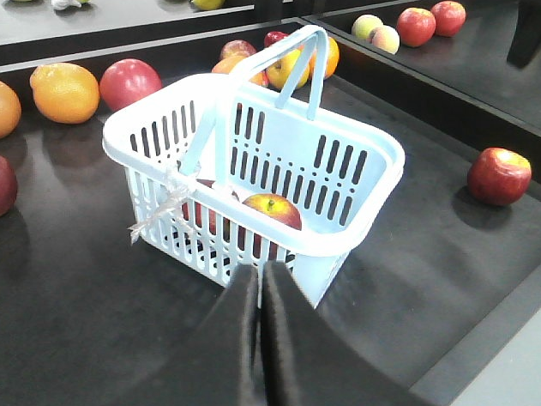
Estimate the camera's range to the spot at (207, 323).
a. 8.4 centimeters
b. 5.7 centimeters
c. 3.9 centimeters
a
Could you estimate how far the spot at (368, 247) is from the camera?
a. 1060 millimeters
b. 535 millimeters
b
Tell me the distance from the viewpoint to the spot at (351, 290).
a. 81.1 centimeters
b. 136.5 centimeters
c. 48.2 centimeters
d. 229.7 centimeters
c
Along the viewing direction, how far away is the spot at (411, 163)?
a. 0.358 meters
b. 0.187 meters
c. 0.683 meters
c
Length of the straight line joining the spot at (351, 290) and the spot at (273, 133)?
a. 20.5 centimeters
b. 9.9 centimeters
a
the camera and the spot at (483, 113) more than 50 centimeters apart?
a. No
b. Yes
b
